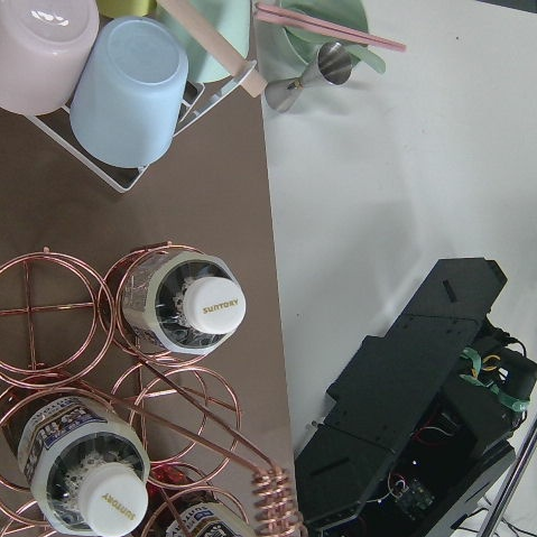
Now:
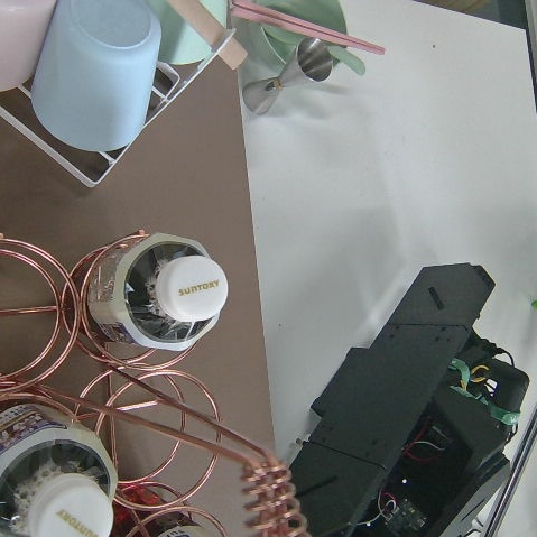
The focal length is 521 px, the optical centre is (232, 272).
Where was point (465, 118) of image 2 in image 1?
[487, 109]
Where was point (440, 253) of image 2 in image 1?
[457, 244]
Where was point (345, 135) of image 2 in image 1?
[365, 129]
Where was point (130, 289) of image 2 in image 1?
[161, 304]
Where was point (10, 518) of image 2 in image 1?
[62, 497]
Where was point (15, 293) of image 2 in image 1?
[55, 291]
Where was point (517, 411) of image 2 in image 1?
[526, 399]
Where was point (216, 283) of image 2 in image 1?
[236, 301]
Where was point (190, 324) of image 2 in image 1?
[212, 335]
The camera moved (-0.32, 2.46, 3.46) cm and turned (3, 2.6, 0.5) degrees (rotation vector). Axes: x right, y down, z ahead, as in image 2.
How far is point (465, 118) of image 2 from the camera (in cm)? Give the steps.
Match in image 1: (487, 109)
Lens distortion: small
Without the rotation = (487, 109) rotated by (-3, -2.6, -0.5) degrees = (454, 139)
Shift in y = 139 - 118 = 21 px
Pixels from centre = 139 - 272 = -133 px
Depth = (focal length · move down - pixels from centre · move ahead) / shift = (521 · 2.46 - (-133) · 3.46) / 21 = (1281.66 - (-460.18)) / 21 = 1741.84 / 21 = 82.9 cm
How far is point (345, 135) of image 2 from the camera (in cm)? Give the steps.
Match in image 1: (365, 129)
Lens distortion: small
Without the rotation = (365, 129) rotated by (-3, -2.6, -0.5) degrees = (337, 158)
Shift in y = 158 - 135 = 23 px
Pixels from centre = 158 - 272 = -114 px
Depth = (focal length · move down - pixels from centre · move ahead) / shift = (521 · 2.46 - (-114) · 3.46) / 23 = (1281.66 - (-394.44)) / 23 = 1676.1 / 23 = 72.9 cm
